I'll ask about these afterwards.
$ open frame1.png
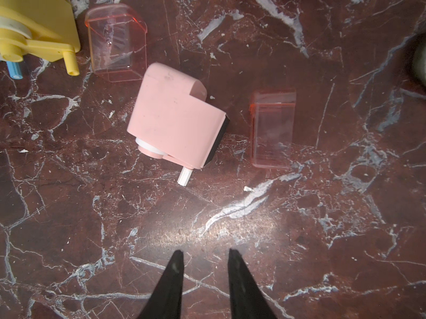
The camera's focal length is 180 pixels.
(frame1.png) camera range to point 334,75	17.8 cm
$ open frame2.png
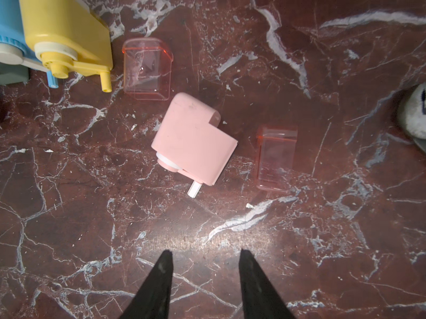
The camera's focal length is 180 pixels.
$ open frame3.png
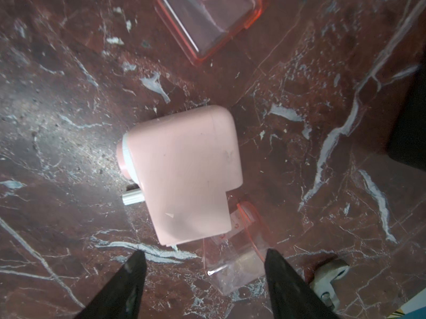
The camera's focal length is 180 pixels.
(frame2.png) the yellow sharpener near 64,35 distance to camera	17.0 cm
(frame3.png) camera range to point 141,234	17.8 cm
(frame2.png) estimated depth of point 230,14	21.8 cm
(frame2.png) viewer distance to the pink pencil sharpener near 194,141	17.4 cm
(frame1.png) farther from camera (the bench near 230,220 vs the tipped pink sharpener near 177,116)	The bench
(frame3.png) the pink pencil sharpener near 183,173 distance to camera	10.6 cm
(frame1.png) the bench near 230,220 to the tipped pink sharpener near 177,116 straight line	12.5 cm
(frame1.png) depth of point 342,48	17.5 cm
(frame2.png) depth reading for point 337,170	21.0 cm
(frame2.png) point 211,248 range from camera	23.3 cm
